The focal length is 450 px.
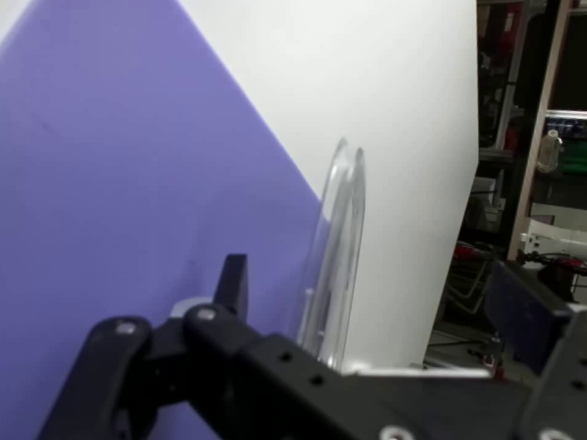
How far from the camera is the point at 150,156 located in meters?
0.140

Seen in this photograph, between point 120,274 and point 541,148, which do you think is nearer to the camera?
point 120,274

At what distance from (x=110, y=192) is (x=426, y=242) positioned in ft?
1.473

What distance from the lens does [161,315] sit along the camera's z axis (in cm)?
15.7

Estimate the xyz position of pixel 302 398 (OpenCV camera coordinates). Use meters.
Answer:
(0.002, 0.032, 0.080)

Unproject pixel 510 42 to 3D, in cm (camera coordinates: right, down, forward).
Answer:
(162.5, -133.0, 339.4)

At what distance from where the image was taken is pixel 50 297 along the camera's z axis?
11.9 centimetres

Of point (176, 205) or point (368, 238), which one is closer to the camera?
point (176, 205)

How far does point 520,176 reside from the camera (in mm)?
1665

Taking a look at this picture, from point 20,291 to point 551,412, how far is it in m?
0.118

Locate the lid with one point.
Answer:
[339,262]

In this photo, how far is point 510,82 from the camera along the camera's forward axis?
11.354 feet

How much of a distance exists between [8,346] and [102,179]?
1.93 inches

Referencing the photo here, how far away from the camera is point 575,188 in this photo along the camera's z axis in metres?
4.078

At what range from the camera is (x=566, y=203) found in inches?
162.14

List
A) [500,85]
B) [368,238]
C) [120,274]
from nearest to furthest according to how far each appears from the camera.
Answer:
[120,274]
[368,238]
[500,85]

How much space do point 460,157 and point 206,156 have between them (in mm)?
537

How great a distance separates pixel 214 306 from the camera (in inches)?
4.65
